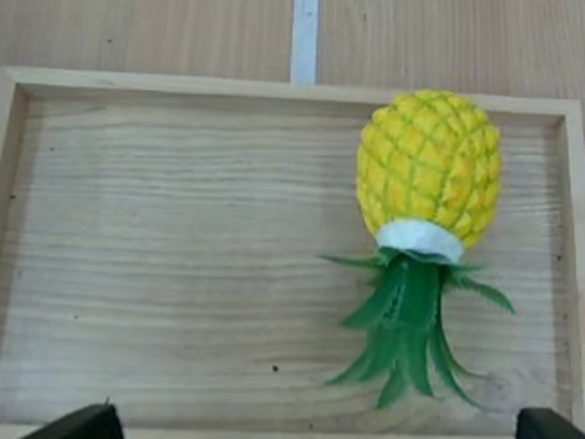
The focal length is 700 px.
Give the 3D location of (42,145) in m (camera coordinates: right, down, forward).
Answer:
(-0.109, -0.033, 0.334)

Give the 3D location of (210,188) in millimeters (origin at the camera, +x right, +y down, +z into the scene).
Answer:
(-35, -13, 322)

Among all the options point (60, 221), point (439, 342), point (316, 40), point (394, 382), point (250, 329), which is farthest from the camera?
point (316, 40)

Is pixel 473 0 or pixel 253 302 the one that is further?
pixel 473 0

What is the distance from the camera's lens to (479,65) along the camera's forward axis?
0.344m

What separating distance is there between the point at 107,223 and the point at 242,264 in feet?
0.203

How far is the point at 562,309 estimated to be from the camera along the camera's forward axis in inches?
11.58

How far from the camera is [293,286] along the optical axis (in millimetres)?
305

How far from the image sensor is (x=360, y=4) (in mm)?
359

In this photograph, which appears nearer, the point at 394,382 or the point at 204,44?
the point at 394,382

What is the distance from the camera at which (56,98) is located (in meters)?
0.338

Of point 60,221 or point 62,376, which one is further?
point 60,221

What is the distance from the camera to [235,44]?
0.356 meters

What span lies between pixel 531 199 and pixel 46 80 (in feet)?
0.729

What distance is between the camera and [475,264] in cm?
30.3

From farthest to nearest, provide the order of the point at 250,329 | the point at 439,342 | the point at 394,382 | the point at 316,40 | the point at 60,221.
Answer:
the point at 316,40, the point at 60,221, the point at 250,329, the point at 394,382, the point at 439,342

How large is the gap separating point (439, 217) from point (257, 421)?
11.2cm

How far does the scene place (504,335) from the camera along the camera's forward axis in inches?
11.51

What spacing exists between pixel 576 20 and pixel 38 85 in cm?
26.2

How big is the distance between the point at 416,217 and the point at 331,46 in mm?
129

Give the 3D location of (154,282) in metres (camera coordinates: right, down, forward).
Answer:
(-0.057, 0.027, 0.309)

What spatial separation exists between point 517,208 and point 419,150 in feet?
0.252

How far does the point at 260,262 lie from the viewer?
309mm
